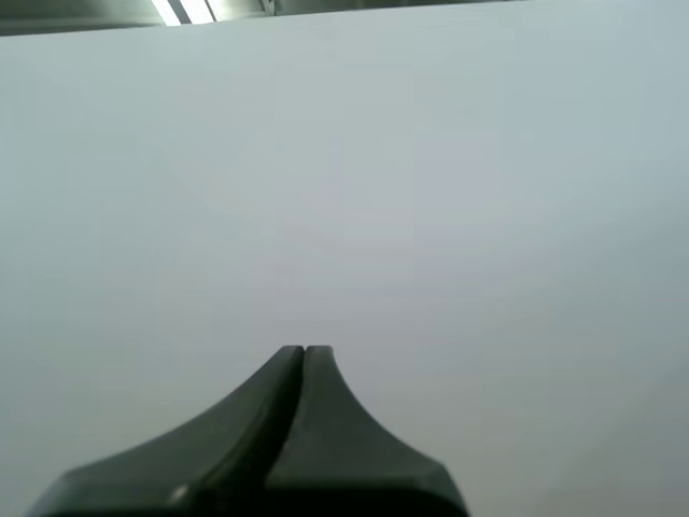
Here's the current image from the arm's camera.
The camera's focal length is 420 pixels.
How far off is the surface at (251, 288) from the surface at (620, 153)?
The surface at (251, 288) lies at a distance from the surface at (620, 153) of about 18.1 inches.
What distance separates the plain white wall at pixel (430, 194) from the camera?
The range from the camera to the plain white wall at pixel (430, 194) is 19.1 inches.
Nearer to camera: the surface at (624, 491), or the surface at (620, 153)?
Checking the surface at (624, 491) against the surface at (620, 153), the one with less depth is the surface at (624, 491).
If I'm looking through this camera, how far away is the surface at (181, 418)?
The surface at (181, 418) appears at a camera distance of 17.3 inches.
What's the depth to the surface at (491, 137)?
In camera coordinates, the surface at (491, 137) has a depth of 19.8 inches.
